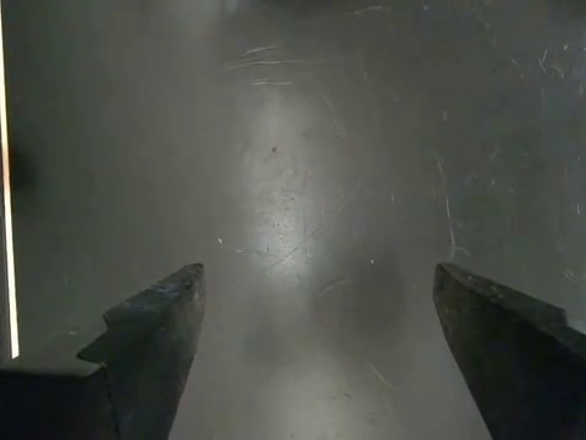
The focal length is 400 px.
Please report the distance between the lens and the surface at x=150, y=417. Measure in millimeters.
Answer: 75
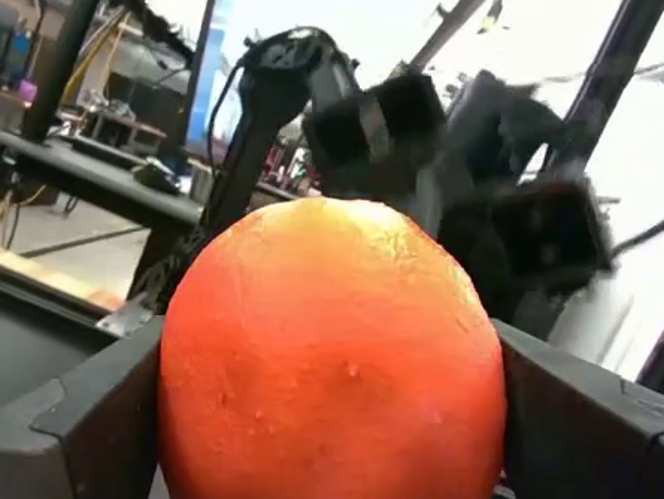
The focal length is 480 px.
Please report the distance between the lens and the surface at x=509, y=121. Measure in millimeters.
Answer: 297
